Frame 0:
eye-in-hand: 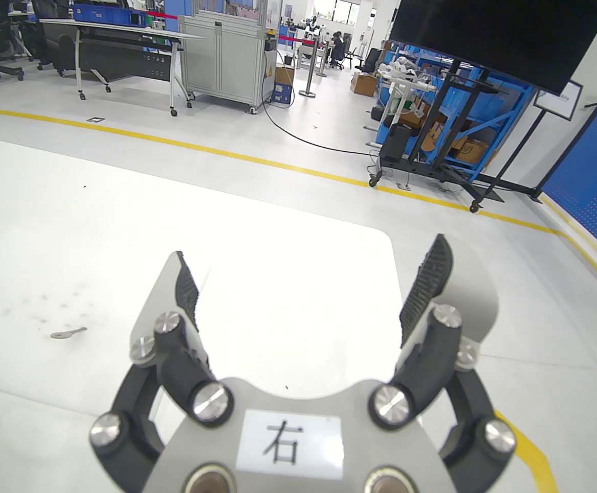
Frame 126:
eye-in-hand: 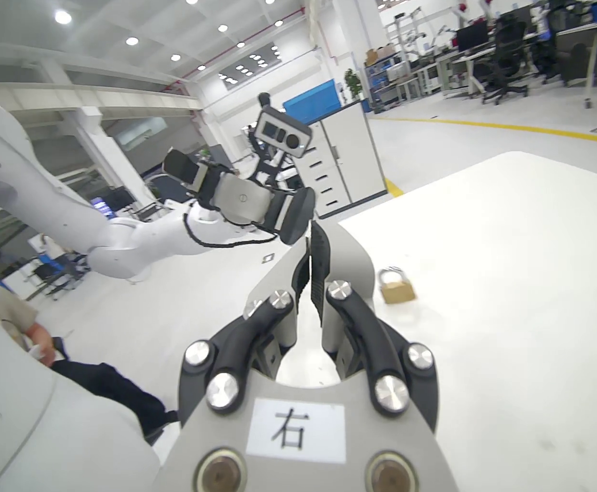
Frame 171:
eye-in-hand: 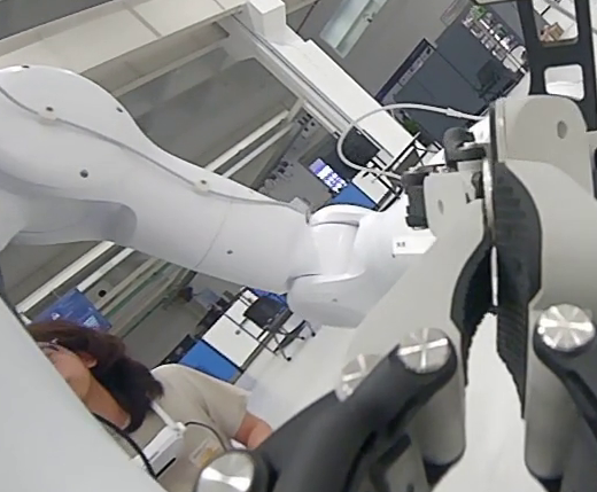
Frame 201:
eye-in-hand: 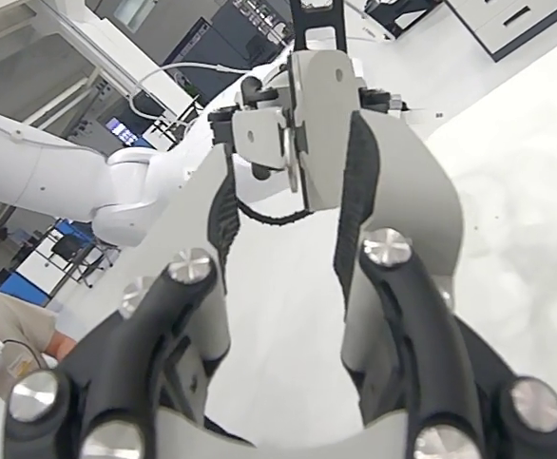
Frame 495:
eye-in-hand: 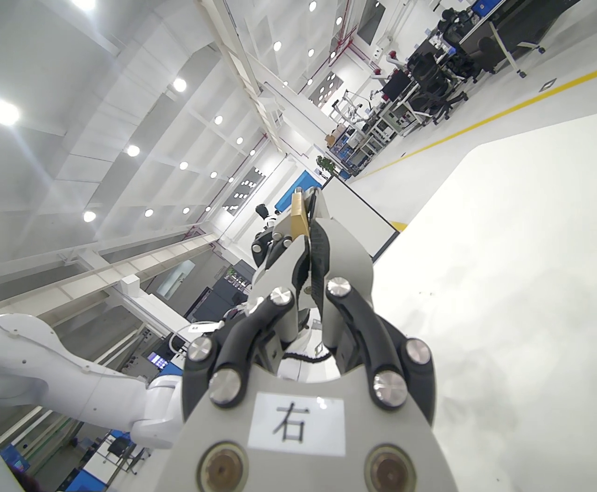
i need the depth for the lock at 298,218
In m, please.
Approximately 0.16 metres.
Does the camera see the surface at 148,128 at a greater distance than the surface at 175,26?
Yes.
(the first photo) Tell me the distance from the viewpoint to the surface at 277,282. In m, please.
Approximately 0.36 metres.
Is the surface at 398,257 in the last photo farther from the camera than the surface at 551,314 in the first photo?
No.
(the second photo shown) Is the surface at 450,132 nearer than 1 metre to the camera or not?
No.
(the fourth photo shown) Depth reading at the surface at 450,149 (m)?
Approximately 0.52 metres.
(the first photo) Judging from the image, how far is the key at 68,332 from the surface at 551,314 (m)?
Approximately 2.17 metres.
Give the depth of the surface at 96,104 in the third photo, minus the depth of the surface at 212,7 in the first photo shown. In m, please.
-1.96 metres.
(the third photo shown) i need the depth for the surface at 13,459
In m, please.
Approximately 0.37 metres.
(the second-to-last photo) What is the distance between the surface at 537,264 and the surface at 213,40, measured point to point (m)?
Approximately 5.04 metres.
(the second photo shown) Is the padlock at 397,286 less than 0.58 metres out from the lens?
Yes.
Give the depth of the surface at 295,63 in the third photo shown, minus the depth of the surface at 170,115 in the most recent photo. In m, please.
0.96 metres.
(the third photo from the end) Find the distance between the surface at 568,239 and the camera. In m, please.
Approximately 0.09 metres.
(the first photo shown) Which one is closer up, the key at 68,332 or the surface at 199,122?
The key at 68,332.
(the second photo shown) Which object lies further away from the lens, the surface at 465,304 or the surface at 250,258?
The surface at 250,258.
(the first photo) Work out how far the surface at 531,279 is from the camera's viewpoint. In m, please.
Approximately 1.64 metres.
